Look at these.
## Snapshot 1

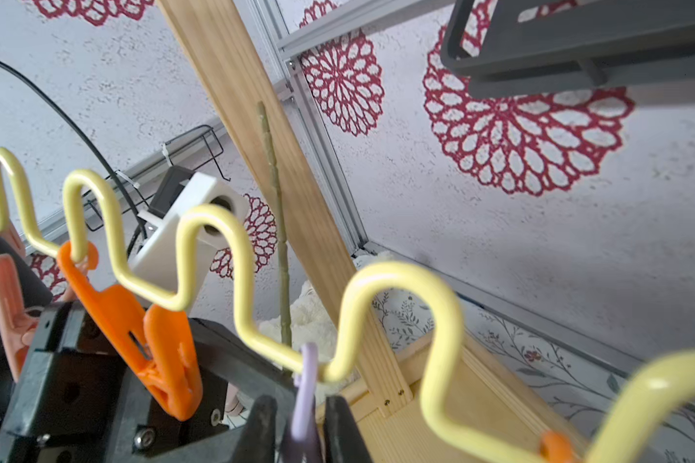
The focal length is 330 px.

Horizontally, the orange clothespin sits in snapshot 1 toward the left.
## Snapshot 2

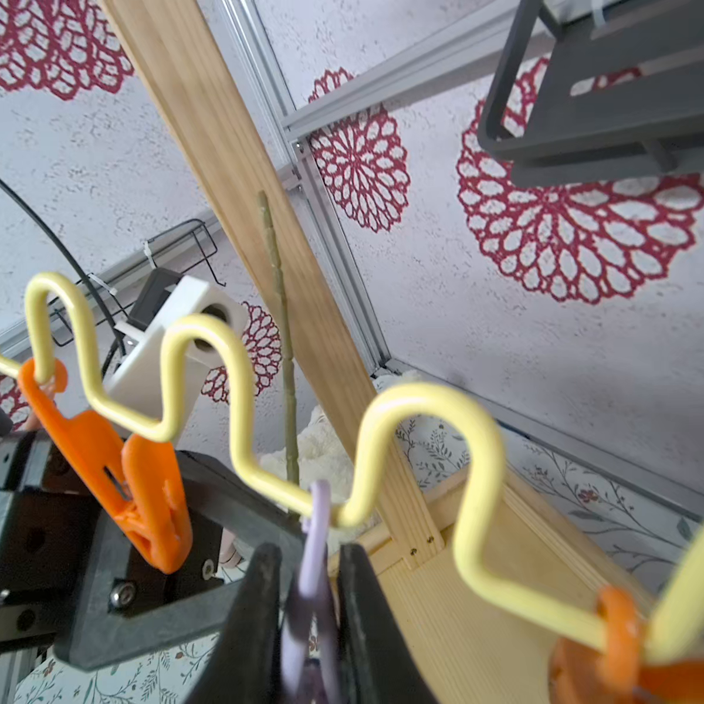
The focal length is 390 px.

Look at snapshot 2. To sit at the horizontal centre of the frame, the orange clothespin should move right.
